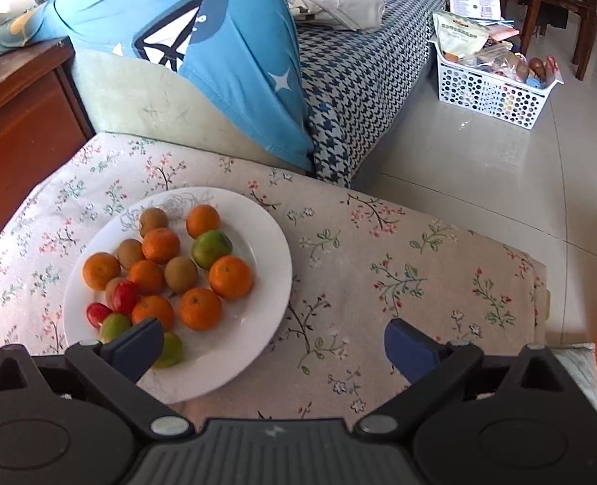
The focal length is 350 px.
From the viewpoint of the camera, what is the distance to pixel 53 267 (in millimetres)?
308

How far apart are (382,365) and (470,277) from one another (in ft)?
0.34

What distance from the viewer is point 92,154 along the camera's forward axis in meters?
0.41

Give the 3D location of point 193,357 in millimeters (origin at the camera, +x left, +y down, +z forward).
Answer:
(74, 82, 236)

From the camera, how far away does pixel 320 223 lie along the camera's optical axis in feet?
1.01

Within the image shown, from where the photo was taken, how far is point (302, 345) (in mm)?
247

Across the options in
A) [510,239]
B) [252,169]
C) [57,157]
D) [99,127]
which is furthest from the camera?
[510,239]

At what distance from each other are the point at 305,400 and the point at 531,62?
125.2 centimetres

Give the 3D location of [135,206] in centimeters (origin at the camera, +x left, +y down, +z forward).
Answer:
(16.1, -3.5, 32.4)

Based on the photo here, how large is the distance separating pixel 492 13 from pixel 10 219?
1.48 meters

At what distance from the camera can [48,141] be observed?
380 millimetres

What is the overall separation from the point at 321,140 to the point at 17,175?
0.40 meters

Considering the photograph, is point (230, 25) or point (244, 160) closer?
point (230, 25)

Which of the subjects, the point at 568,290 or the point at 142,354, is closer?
the point at 142,354

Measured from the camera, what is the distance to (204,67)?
288 mm

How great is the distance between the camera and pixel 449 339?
0.24 metres

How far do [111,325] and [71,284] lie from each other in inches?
3.36

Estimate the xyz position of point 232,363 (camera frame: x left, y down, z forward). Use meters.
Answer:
(0.043, 0.082, 0.227)

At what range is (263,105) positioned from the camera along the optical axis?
0.30 m

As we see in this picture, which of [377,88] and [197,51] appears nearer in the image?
[197,51]

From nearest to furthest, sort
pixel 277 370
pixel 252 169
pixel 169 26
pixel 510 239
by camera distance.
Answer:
1. pixel 277 370
2. pixel 169 26
3. pixel 252 169
4. pixel 510 239

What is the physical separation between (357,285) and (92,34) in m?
0.39

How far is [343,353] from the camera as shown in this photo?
0.791ft
